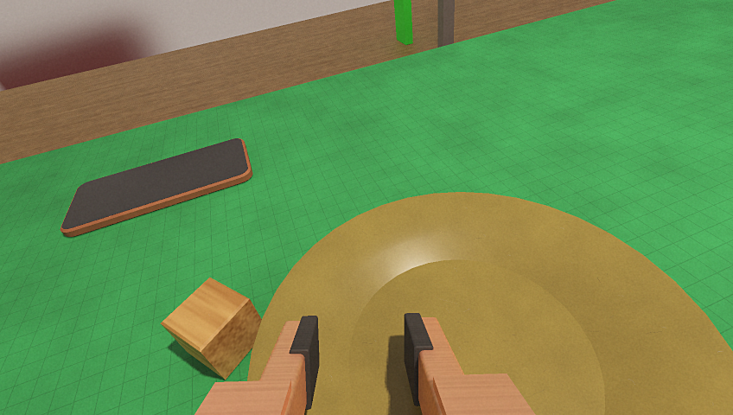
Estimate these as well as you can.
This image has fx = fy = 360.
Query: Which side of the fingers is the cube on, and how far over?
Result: Left: 2.7 inches
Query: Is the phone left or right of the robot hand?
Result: Left
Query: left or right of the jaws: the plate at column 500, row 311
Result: Right
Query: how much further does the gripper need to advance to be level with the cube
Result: 0.2 inches
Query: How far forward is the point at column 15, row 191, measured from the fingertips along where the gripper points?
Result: 7.9 inches
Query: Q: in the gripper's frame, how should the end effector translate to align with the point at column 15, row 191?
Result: Left: 13.1 inches; up: 2.0 inches
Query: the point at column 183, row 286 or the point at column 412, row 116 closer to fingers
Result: The point at column 183, row 286
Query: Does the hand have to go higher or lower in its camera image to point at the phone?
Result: Up
